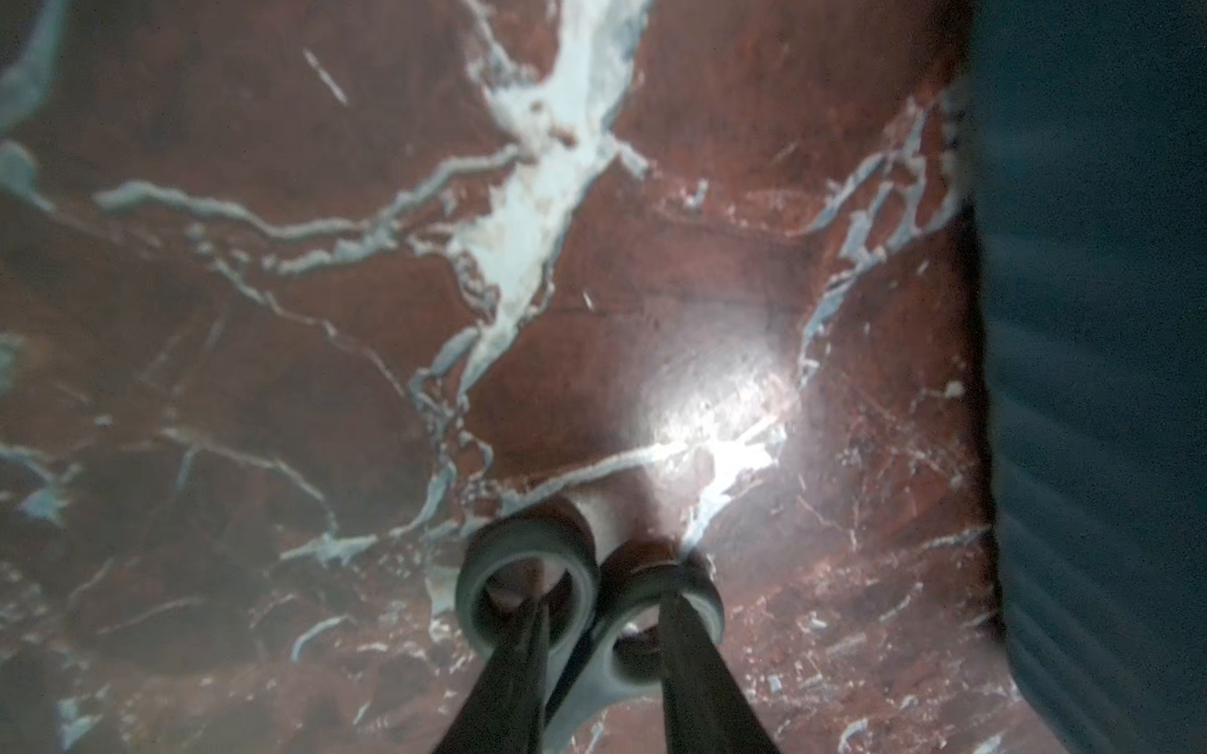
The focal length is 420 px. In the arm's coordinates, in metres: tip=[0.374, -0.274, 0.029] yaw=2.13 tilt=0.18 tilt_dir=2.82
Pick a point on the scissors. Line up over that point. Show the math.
Scissors: at (601, 663)
Going straight down, the gripper lands at: (602, 603)
Error right in the image ≈ -0.001 m
Error up in the image ≈ -0.017 m
Image right, in the arm's axes = (cos(yaw), sin(yaw)) = (cos(2.13), sin(2.13)) = (-0.531, 0.848)
Image up, in the arm's axes = (-sin(yaw), cos(yaw)) = (-0.848, -0.531)
Move = error right × image right + error up × image up = -0.001 × (-0.531, 0.848) + (-0.017) × (-0.848, -0.531) = (0.015, 0.008) m
Goal = tip + move = (0.374, -0.274) + (0.015, 0.008) = (0.389, -0.266) m
Length of the move = √(0.015² + 0.008²) = 0.017 m
Lined up before moving (within 0.02 m)? 0.017 < 0.02, so yes
